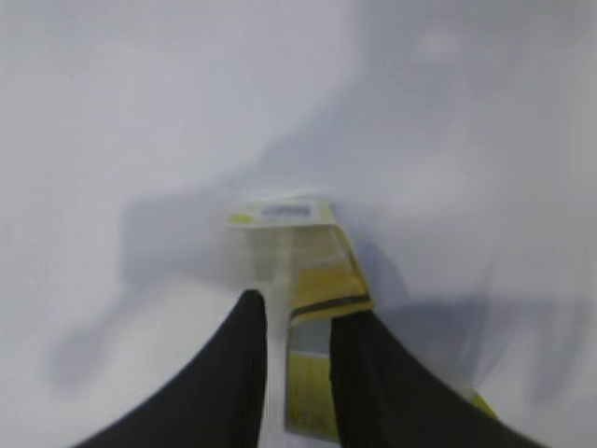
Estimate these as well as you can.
Can you tell how far the surface at column 356, row 307 is from the camera, in millimeters? Return JSON.
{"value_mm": 104}

Can you tell how far the surface at column 413, row 415 is from the camera, in millimeters? Return JSON.
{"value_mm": 66}

Can you tell how far the surface at column 4, row 312 is from the camera, in millimeters? Return JSON.
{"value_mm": 135}

Can you tell how far the surface at column 201, row 124 is from the camera, in millimeters? Return JSON.
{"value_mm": 131}

Can you tell how far the surface at column 249, row 325 is from the camera, in millimeters? Return JSON.
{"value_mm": 95}

Can you tell how far the surface at column 107, row 329 is from the camera, in millimeters? Return JSON.
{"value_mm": 137}

From the viewpoint of this shot, is the surface at column 105, row 85 under 190 mm away? Return JSON.
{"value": true}

What is the Euclidean distance between the surface at column 4, row 312 and the surface at column 105, row 85, in millimeters? Return JSON.
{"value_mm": 72}

